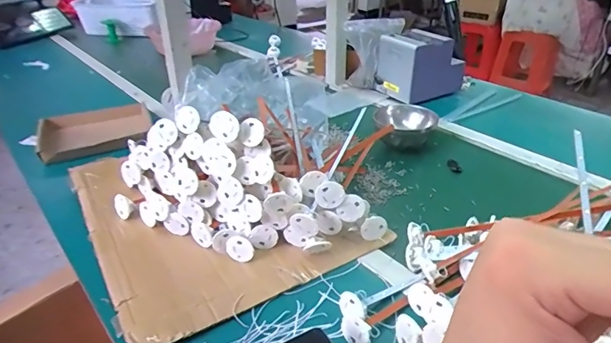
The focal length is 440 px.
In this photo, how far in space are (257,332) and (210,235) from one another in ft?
0.57

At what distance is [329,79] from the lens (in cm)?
122.2

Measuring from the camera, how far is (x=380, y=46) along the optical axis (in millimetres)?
1092

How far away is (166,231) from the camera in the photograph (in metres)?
0.66

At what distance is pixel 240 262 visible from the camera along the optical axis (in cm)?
59.6

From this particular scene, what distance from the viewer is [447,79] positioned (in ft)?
3.64

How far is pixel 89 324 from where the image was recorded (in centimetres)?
125.9

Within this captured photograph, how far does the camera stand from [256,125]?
60.4 cm

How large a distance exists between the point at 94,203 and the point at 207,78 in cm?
35.9

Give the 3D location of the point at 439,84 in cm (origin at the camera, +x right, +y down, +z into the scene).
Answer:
(33.9, -22.0, 110.4)

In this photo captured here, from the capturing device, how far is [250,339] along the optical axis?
0.49 m

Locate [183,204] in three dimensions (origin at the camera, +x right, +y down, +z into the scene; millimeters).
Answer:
(-174, 48, 626)

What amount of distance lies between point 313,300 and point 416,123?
0.49 m

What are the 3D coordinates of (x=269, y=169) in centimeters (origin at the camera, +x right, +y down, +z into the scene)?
(-4.8, -0.2, 57.3)

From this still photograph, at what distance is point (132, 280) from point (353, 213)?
1.045ft

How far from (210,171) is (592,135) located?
95.9cm

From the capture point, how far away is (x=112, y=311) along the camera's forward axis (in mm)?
535

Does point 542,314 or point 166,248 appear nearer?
point 542,314

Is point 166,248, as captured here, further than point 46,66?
No

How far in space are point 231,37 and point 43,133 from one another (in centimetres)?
87.7

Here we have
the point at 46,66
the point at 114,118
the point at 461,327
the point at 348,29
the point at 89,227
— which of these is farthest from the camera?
the point at 46,66

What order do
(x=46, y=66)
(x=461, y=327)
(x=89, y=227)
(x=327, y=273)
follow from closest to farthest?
(x=461, y=327), (x=327, y=273), (x=89, y=227), (x=46, y=66)

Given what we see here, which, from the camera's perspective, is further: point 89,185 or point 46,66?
point 46,66
